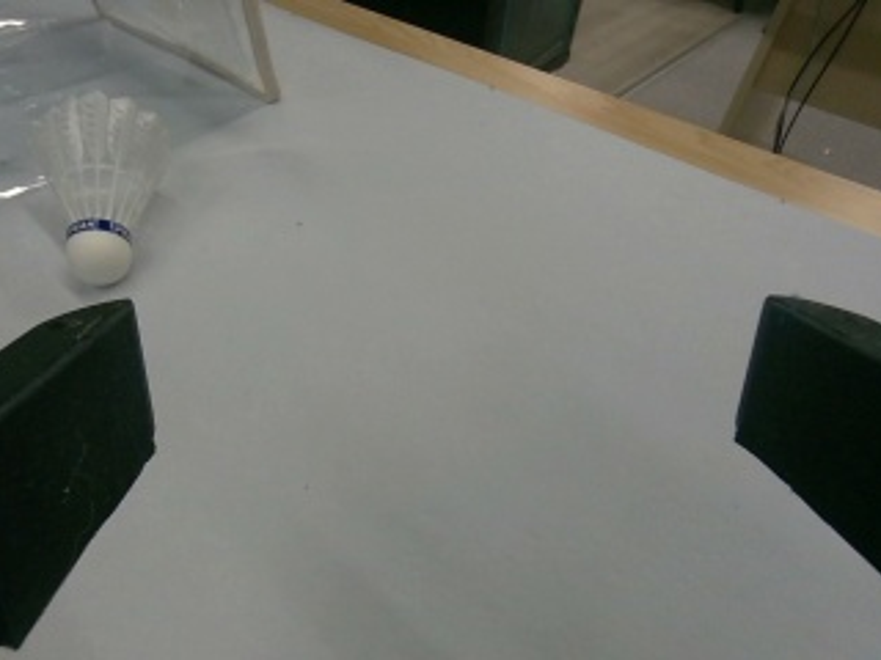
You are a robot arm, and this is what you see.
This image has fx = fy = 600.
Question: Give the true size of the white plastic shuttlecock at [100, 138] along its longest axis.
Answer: approximately 7.0 cm

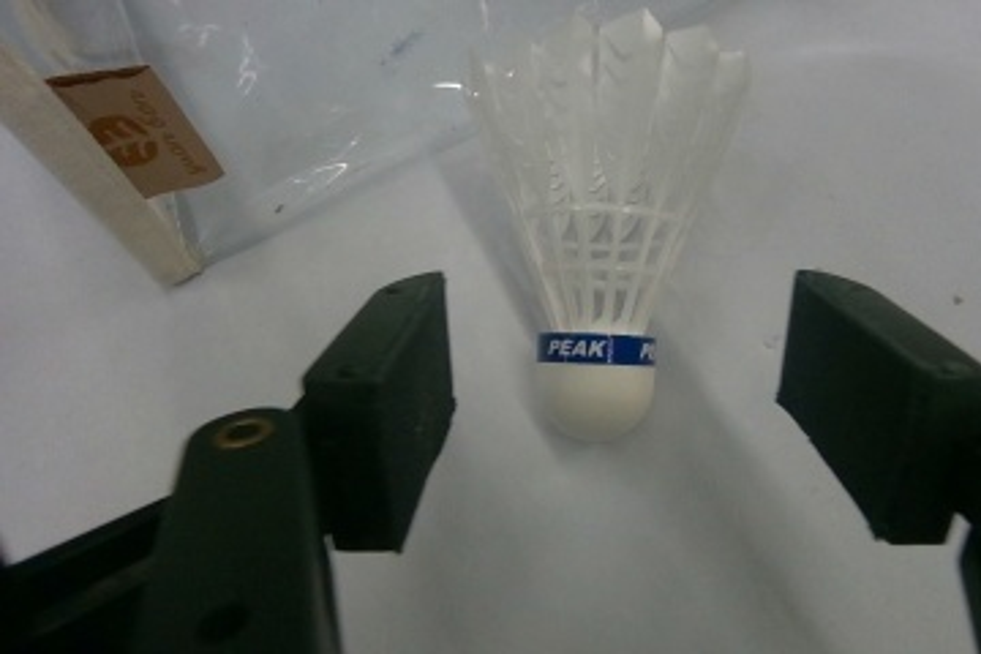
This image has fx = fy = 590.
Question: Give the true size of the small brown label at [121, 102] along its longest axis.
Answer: approximately 3.0 cm

